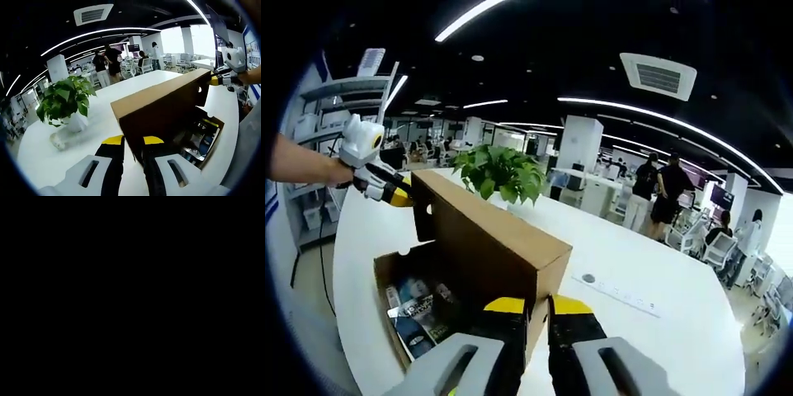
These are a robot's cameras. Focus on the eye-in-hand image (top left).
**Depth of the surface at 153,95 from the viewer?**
Approximately 0.4 feet

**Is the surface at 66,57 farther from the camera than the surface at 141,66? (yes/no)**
Yes

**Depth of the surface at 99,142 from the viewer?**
Approximately 1.1 feet

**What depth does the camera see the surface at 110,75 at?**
Approximately 9.4 feet

